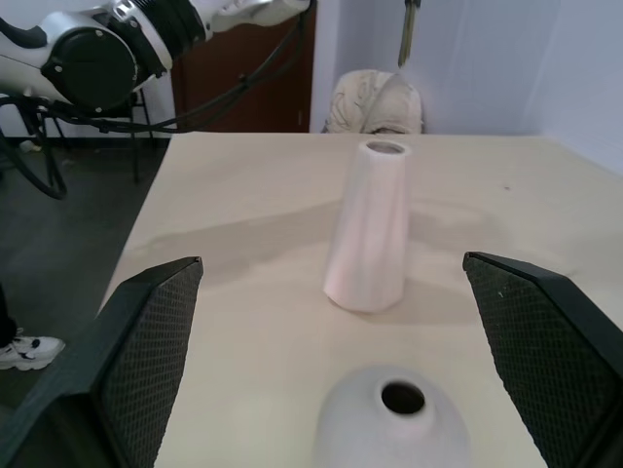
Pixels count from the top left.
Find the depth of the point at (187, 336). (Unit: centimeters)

Somewhere near 9.1 cm.

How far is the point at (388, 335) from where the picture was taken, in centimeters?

31.6 cm, roughly.

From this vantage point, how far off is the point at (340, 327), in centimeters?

That's 32.1 cm.

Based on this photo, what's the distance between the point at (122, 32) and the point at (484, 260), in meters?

Straight line: 0.304 m.

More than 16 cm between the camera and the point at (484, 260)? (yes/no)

no

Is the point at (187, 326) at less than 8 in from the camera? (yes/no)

yes

